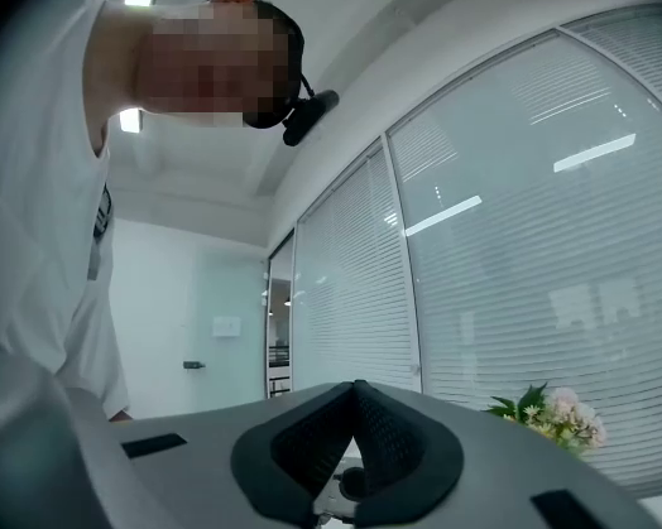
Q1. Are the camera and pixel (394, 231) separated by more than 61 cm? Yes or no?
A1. yes

